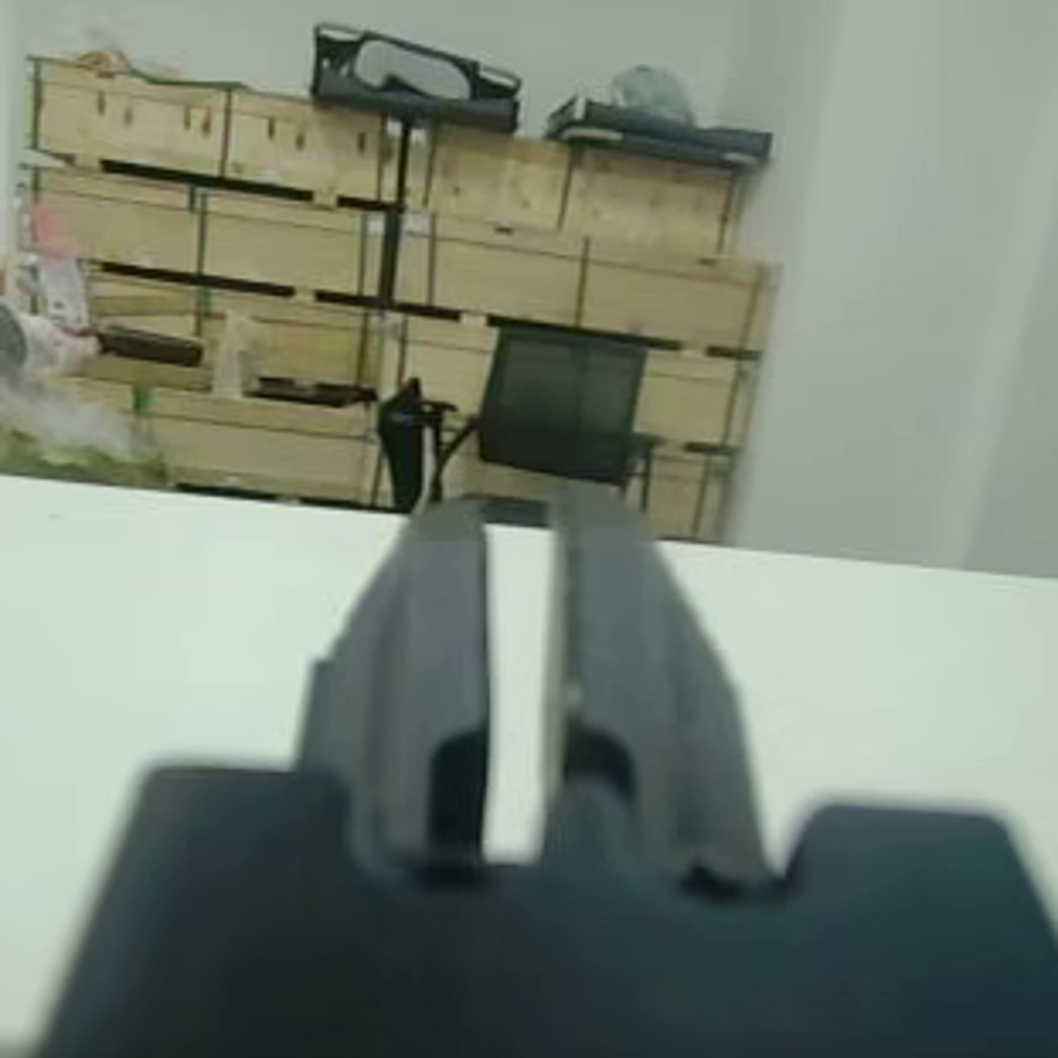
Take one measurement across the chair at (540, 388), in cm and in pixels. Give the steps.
True span ≈ 42.2 cm
Endpoints: (540, 328), (540, 471)
Span in the image = 471 - 328 = 143 px
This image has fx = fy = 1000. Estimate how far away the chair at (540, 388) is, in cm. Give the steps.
Distance from the camera = focal length · true span / span in the image = 1000 · 42.2 / 143 = 295.1 cm
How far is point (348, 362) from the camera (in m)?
3.144
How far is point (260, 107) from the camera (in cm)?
294.5
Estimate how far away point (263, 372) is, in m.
3.124
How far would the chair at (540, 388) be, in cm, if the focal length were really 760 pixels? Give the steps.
Distance from the camera = focal length · true span / span in the image = 760 · 42.2 / 143 = 224.3 cm
